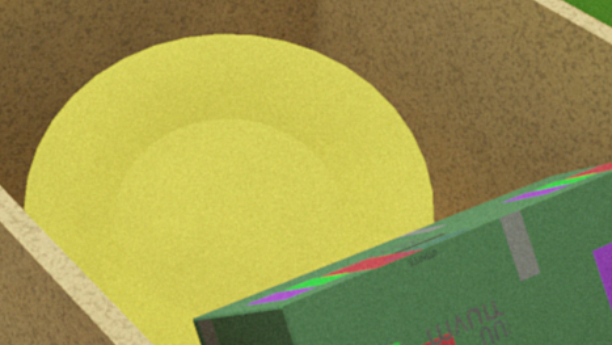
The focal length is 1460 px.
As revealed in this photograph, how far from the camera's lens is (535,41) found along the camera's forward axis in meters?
0.709

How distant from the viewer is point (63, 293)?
20.27 inches

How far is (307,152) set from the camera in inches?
28.27

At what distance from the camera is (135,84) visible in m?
0.720

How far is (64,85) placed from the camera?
29.95 inches

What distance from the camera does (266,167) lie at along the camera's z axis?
28.05 inches
